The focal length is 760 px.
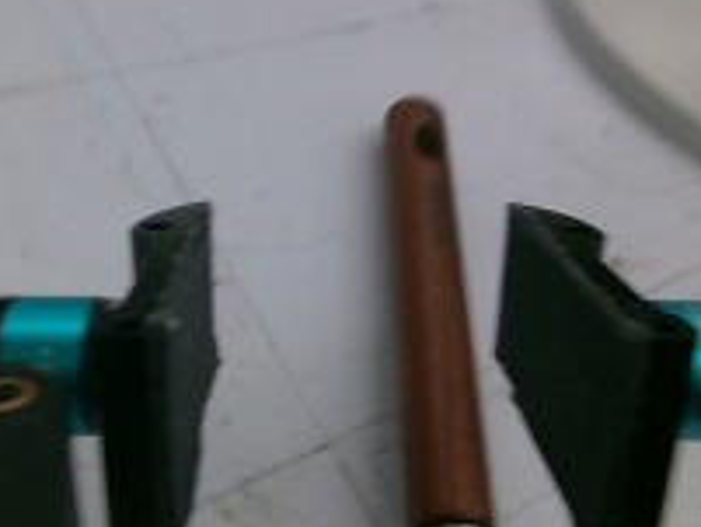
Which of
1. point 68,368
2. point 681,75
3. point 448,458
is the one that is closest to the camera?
point 68,368

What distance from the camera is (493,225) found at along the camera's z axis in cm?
22.4

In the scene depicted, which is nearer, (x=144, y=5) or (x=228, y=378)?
(x=228, y=378)

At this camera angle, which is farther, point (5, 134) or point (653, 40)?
point (653, 40)

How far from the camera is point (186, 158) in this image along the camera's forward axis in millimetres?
210

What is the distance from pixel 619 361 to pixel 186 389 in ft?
0.15

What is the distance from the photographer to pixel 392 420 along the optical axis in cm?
17.7

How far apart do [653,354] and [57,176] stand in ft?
0.53

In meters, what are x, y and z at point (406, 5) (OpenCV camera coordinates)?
(0.020, -0.097, 0.283)

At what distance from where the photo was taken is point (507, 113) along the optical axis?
0.26 meters

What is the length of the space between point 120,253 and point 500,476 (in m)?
0.10

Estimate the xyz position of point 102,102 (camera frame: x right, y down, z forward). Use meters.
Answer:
(-0.073, -0.047, 0.215)

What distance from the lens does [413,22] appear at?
277mm

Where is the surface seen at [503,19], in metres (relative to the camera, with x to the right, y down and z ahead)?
(0.058, -0.094, 0.292)

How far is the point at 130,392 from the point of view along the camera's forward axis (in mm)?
77

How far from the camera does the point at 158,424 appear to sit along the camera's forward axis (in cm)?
7.8

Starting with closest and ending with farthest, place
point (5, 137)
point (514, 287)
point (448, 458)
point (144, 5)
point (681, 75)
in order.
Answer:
point (514, 287)
point (448, 458)
point (5, 137)
point (144, 5)
point (681, 75)

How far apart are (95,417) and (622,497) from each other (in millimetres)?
56

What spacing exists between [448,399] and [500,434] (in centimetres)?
2.7

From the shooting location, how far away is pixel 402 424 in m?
0.17

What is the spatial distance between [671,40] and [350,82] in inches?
5.12

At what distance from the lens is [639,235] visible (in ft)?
0.78
